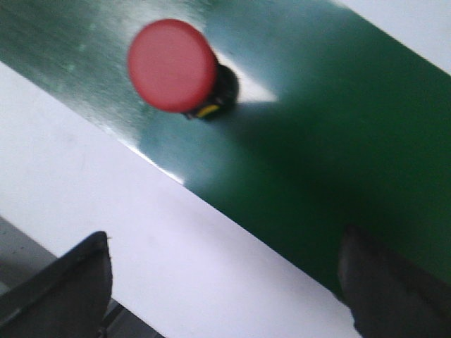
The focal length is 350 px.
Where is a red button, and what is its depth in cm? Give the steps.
Location: (173, 61)
Endpoints: (138, 32), (205, 99)
Apparent size = sqrt((205 - 138)^2 + (99 - 32)^2) = 95 px
Actual size ≈ 4.0 cm
Depth = focal length * actual size / apparent size = 350 * 4.0 / 95 = 14.7 cm
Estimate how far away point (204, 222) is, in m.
0.305
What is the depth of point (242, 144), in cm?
22.1
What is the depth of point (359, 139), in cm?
21.2
